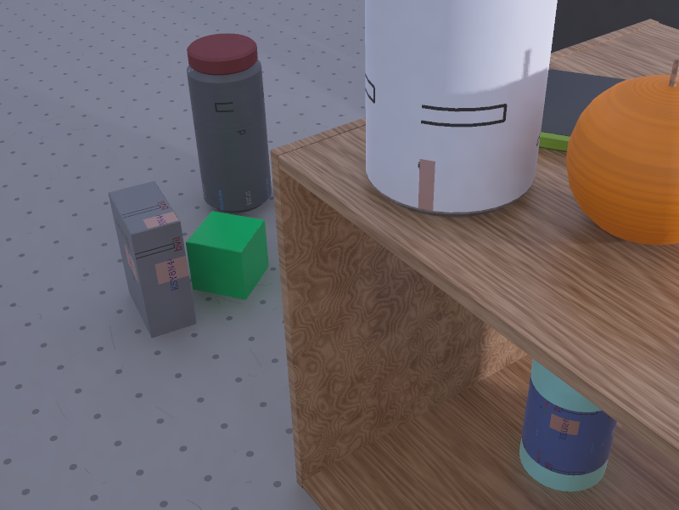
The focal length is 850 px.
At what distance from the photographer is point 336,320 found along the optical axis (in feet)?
1.574

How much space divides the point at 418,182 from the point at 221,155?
0.440 m

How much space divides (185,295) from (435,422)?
0.702ft

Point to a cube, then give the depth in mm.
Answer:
(227, 254), 670 mm

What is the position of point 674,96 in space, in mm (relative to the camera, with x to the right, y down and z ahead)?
(119, -56, 303)

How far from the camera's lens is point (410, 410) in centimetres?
56.7

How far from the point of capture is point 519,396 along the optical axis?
58.8 cm

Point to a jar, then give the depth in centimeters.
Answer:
(229, 121), 73.9 centimeters

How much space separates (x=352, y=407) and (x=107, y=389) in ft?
0.637

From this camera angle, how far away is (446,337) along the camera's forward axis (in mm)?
551

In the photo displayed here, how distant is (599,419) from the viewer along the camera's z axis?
48.7cm

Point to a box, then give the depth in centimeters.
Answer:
(154,257), 61.9 centimeters

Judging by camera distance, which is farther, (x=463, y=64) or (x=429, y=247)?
(x=429, y=247)

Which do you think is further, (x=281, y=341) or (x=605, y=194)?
(x=281, y=341)

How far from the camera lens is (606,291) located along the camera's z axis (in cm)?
31.1

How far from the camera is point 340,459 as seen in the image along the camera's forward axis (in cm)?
54.6

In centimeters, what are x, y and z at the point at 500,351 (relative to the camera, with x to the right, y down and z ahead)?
(11.3, 6.7, 59.8)

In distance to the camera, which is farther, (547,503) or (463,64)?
(547,503)

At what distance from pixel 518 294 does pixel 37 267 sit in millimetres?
536

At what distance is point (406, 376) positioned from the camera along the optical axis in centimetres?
54.6
